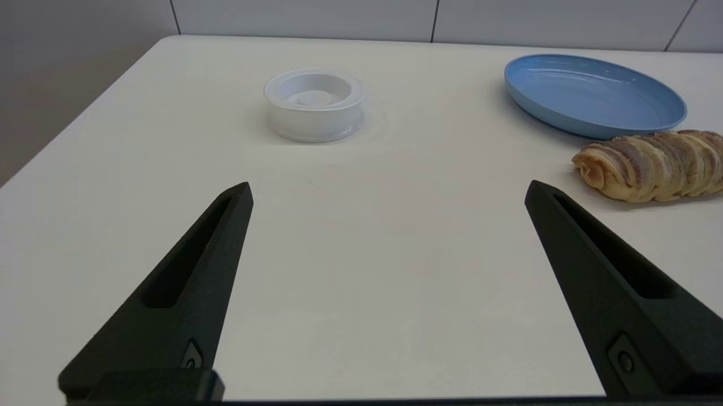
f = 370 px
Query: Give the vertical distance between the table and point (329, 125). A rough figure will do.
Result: ~2 cm.
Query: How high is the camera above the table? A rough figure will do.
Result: ~21 cm.
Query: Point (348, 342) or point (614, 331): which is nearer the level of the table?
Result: Point (348, 342).
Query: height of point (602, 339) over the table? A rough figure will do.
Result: ~13 cm.
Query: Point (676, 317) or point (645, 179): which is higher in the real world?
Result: Point (676, 317).
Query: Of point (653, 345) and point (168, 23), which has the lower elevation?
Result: Point (168, 23).
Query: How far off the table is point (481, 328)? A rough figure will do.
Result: ~0 cm.
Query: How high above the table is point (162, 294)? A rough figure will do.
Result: ~14 cm.
